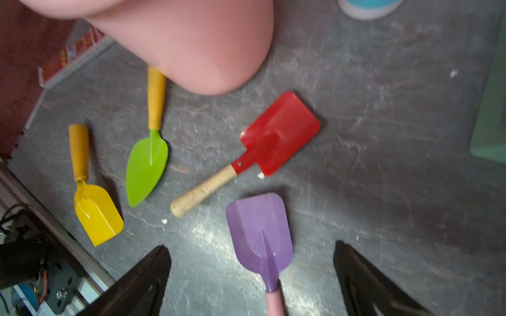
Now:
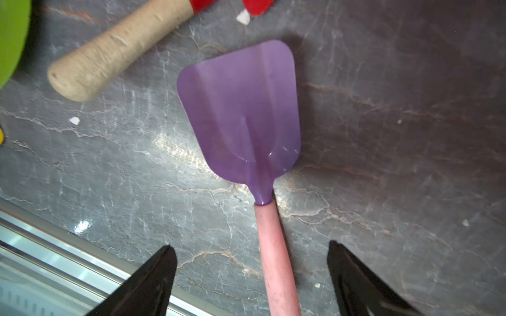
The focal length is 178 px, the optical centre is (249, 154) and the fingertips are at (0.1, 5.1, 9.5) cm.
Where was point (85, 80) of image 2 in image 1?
[185, 208]
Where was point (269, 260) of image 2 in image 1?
out of view
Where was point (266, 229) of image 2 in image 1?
[272, 312]
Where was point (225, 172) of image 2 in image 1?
[247, 264]
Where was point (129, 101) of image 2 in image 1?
[197, 213]
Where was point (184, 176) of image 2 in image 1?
[220, 263]
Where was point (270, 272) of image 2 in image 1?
out of view
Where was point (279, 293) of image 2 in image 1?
out of view
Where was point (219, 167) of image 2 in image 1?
[244, 260]
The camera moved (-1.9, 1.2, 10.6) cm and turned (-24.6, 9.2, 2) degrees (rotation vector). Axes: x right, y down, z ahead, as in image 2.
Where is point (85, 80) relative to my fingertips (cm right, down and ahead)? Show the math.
Same point in image 1: (185, 208)
Lens distortion: small
With the camera's turn undone = (185, 208) rotated by (24.6, -9.2, -2) degrees = (154, 134)
Shift in x = 154 − 85 = 69 px
Pixels from centre = 154 − 249 = -95 px
Depth = (focal length × move right − pixels from centre × move ahead) ÷ shift = (178 × (-1.9) − (-95) × 10.6) ÷ 69 = (-338.2 − (-1007)) ÷ 69 = 668.8 ÷ 69 = 9.7 cm
Right of the camera ≈ -9.0 cm
Down from the camera ≈ -3.8 cm
Offset = (right, down, depth) − fingertips = (-9.0, -3.8, 9.7) − (0.1, 5.1, 9.5) = (-9.1, -8.9, 0.2) cm
Between the fingers? no
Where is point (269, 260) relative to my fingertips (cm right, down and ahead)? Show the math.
Same point in image 1: out of view, so can't triangulate
Estimated depth ≈ 13.9 cm
Right of the camera ≈ 1.6 cm
Down from the camera ≈ 7.8 cm
Offset = (right, down, depth) − fingertips = (1.6, 7.8, 13.9) − (0.1, 5.1, 9.5) = (1.5, 2.7, 4.4) cm
Between the fingers? no
